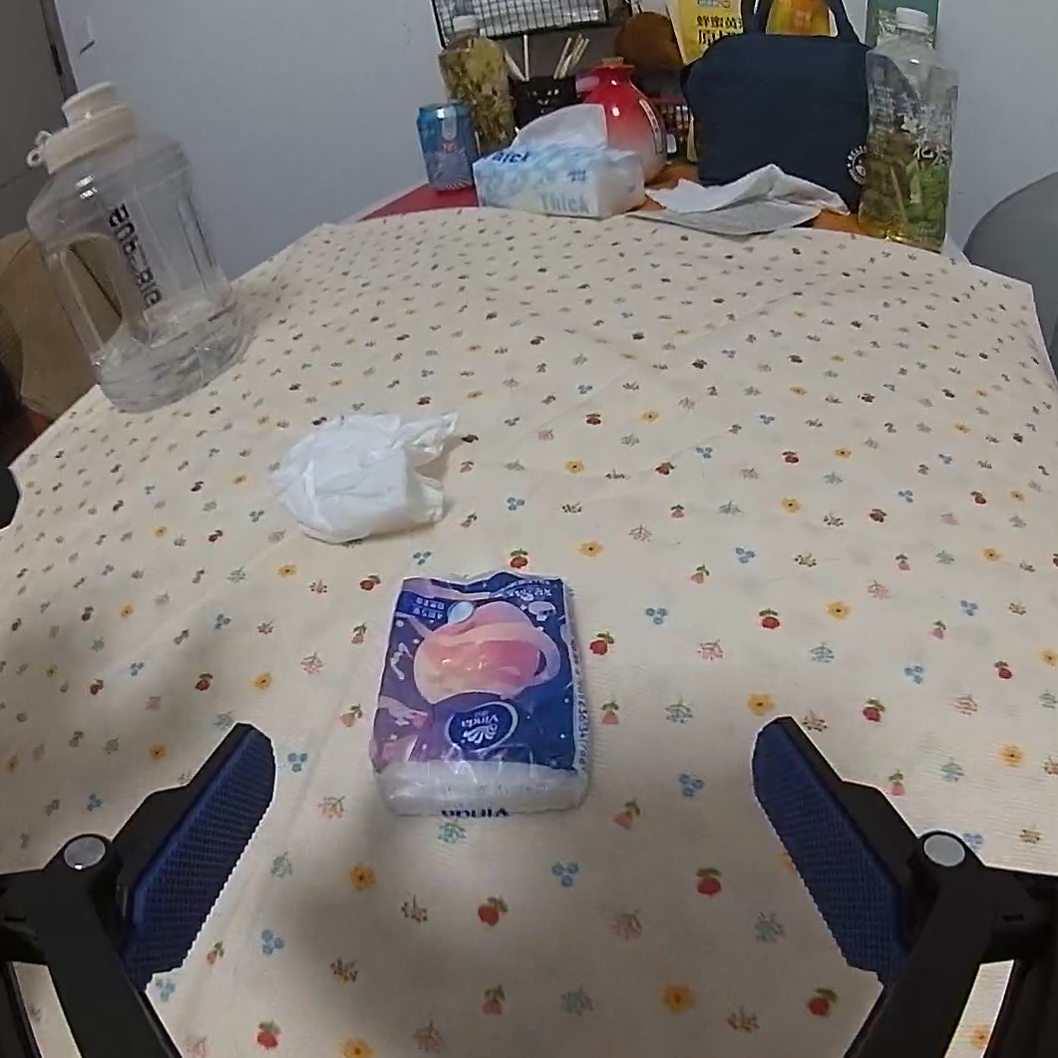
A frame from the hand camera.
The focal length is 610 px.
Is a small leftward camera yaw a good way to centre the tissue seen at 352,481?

yes

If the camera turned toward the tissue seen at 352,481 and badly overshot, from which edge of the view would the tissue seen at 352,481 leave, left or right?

right

